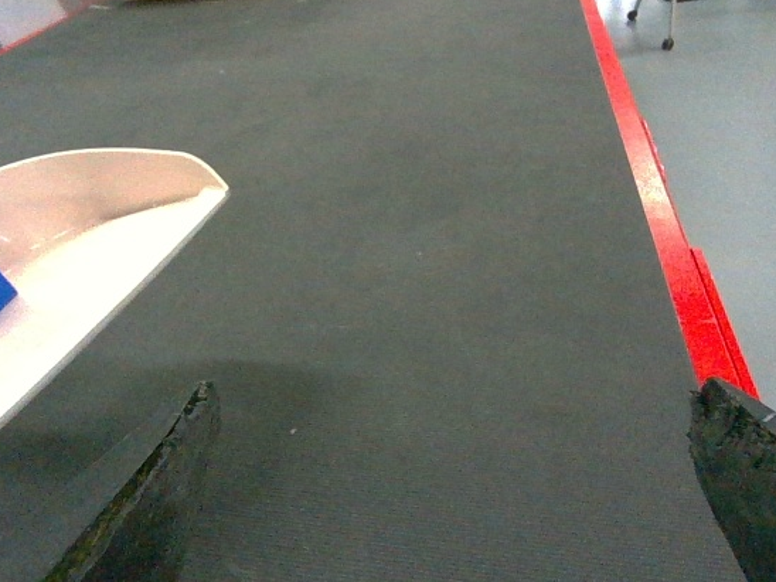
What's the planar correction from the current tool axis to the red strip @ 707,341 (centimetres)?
Right: 22.5 cm / down: 20.3 cm.
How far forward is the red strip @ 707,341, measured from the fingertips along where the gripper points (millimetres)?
266 mm.
